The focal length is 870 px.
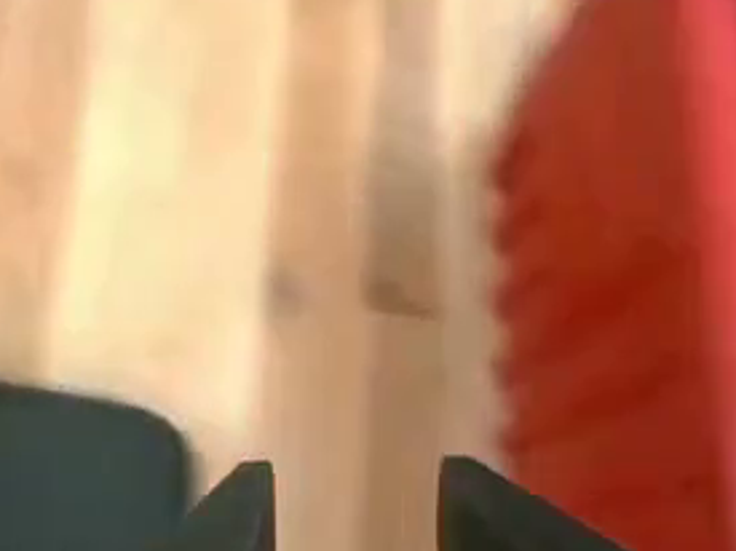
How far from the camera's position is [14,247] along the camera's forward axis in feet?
1.153

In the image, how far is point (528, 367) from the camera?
34.9cm

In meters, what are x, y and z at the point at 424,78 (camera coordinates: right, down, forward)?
(0.026, -0.094, 0.434)

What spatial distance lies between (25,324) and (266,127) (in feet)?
0.462

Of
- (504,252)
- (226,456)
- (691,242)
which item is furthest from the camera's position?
(504,252)

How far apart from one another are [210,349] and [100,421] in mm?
64

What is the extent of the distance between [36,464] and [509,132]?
0.246 meters

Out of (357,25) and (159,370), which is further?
(357,25)

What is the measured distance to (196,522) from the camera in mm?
81

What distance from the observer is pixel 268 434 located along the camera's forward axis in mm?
352

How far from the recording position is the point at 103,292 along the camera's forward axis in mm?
354

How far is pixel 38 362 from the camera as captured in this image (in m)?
0.337

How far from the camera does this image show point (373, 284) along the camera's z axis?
1.274 feet

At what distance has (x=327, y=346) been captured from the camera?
372 millimetres

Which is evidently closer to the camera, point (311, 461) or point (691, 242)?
point (691, 242)

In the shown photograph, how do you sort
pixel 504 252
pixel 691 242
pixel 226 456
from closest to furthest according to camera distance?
pixel 691 242 < pixel 226 456 < pixel 504 252

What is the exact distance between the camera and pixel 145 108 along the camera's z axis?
391 millimetres

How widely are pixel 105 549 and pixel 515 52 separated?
0.310 m

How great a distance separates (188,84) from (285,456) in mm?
175

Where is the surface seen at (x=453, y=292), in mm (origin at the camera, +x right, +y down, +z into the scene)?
(37, 8, 397)

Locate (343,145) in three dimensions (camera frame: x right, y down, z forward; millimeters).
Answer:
(-12, -59, 410)

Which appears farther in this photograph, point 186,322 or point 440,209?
point 440,209

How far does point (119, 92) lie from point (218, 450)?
16.8 cm
